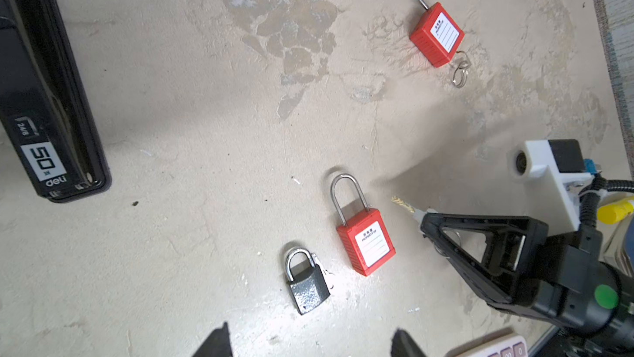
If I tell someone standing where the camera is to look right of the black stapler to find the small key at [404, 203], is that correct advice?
Yes

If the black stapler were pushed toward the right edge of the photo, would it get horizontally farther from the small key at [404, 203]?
No

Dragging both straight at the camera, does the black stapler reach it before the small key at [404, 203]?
Yes

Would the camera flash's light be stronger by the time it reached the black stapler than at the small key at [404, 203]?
Yes

